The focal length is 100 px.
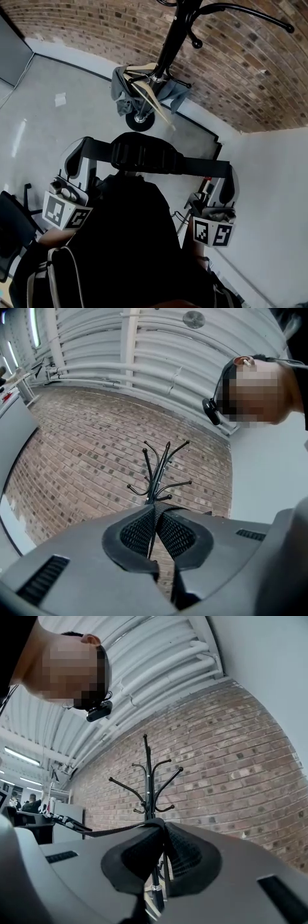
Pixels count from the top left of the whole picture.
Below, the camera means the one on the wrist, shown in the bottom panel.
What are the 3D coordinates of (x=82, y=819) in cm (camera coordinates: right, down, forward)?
(-127.7, 84.2, 143.6)

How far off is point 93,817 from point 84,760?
5.004 feet

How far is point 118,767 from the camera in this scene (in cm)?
124.3

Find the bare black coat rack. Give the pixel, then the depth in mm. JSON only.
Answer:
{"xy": [147, 776], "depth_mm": 529}

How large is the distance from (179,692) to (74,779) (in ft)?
11.500

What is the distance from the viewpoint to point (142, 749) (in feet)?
3.545

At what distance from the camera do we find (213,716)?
0.703 meters

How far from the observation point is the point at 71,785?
270.8cm

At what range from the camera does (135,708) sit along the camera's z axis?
1145 millimetres

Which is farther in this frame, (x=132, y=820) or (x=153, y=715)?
(x=153, y=715)

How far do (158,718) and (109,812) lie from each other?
1.279 meters

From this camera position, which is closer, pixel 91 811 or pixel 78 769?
pixel 91 811

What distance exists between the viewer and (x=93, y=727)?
130.7 cm

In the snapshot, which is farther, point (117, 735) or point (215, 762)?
point (117, 735)

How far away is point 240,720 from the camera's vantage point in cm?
54.9

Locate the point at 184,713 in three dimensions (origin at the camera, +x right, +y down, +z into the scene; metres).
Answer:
(0.304, -0.579, 0.902)

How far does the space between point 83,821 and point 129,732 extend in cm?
174.4

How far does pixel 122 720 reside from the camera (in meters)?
1.304
